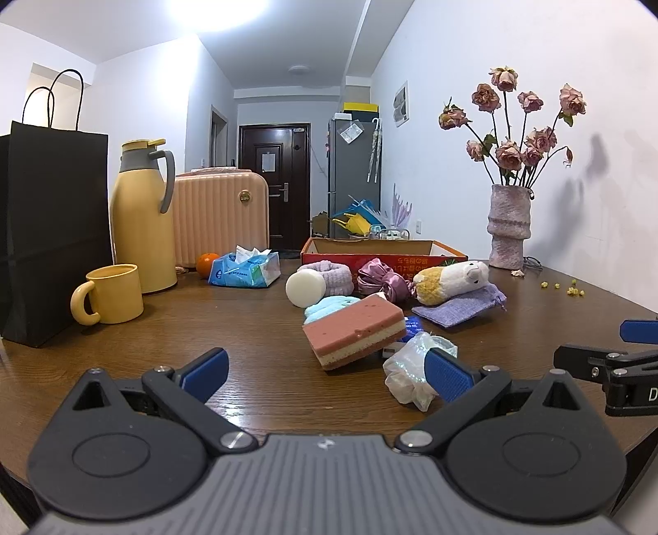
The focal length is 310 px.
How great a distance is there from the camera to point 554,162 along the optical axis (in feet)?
2.439

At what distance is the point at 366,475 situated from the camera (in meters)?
0.048

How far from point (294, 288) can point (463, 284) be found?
26.1cm

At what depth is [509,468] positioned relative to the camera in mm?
43

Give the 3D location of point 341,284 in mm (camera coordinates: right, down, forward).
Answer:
(23, 17, 524)

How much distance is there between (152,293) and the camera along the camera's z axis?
548 millimetres

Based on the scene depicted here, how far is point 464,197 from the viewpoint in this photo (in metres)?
1.439

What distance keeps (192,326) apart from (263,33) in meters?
3.367

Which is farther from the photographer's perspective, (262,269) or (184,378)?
(262,269)

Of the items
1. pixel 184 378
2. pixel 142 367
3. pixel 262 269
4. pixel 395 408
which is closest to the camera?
pixel 184 378

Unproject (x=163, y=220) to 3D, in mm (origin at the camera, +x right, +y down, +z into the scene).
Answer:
(-326, -108, 546)

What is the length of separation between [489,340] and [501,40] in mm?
1258

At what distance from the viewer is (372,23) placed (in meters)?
2.070

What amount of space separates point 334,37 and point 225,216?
307.6cm

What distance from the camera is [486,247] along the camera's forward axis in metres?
1.257

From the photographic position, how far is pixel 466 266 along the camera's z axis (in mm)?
426

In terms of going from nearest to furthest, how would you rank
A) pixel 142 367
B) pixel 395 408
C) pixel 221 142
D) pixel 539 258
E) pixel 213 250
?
pixel 395 408, pixel 142 367, pixel 213 250, pixel 539 258, pixel 221 142

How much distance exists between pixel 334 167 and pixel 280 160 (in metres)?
1.892

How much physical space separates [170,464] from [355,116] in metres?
3.597

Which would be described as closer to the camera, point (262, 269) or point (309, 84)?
point (262, 269)

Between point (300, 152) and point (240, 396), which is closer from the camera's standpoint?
point (240, 396)

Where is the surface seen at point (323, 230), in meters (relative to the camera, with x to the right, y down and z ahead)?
(-0.060, -0.615, 4.248)

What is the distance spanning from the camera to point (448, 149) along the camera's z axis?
1.552 m
